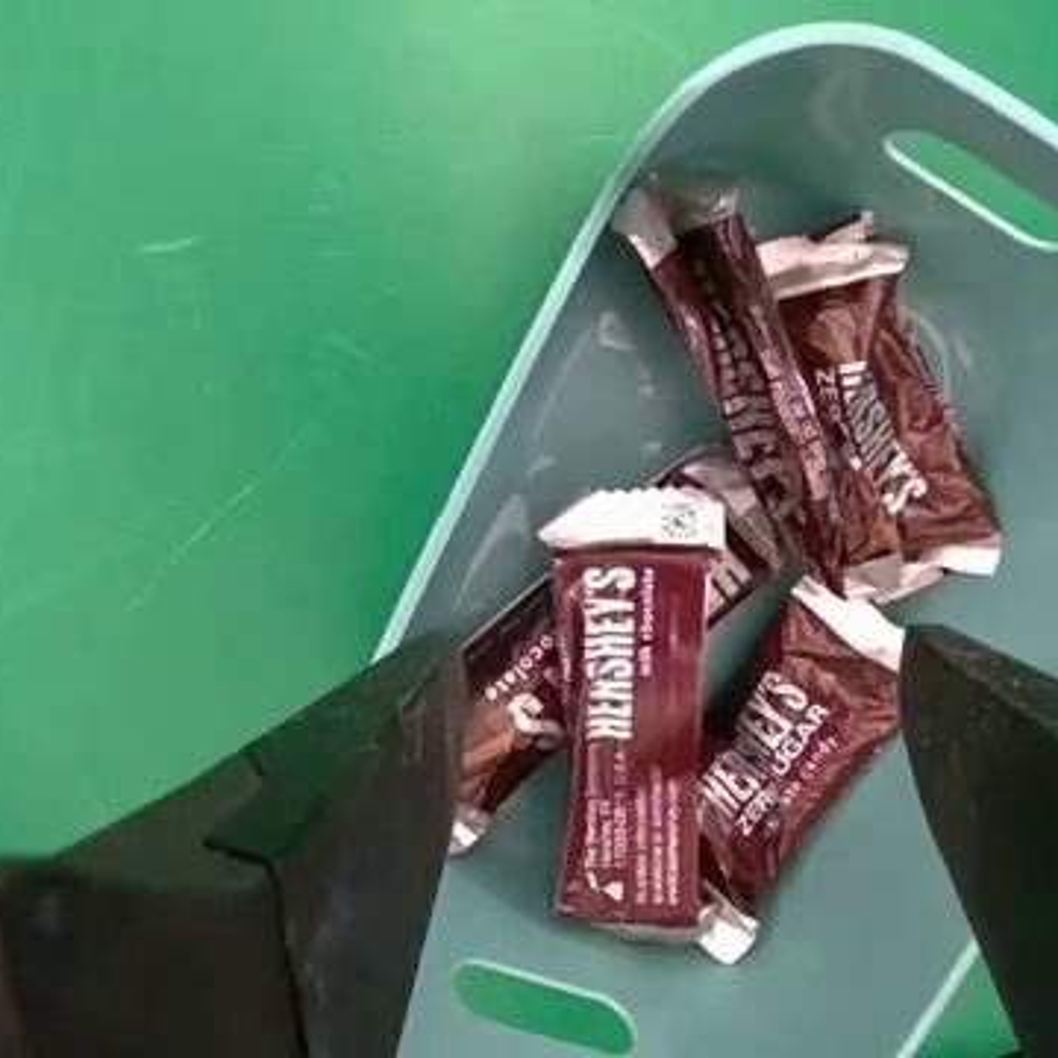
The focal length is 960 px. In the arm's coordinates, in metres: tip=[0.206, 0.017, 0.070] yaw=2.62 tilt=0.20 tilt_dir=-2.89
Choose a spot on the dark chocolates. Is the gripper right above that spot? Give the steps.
Dark chocolates: pixel (636, 706)
Where the gripper would land: (605, 573)
Gap right in the picture ~ 0.005 m
Gap up in the picture ~ -0.023 m
Picture right, in the arm's axes = (cos(yaw), sin(yaw)) = (cos(2.62), sin(2.62)) = (-0.867, 0.498)
Picture up, in the arm's axes = (-sin(yaw), cos(yaw)) = (-0.498, -0.867)
Move = gap right * picture right + gap up * picture up = 0.005 * (-0.867, 0.498) + (-0.023) * (-0.498, -0.867) = (0.007, 0.022) m
Target = tip + move = (0.206, 0.017) + (0.007, 0.022) = (0.213, 0.039) m
Length of the move = sqrt(0.007**2 + 0.022**2) = 0.023 m
Lined up (within 0.02 m)? 0.023 >= 0.02, so no
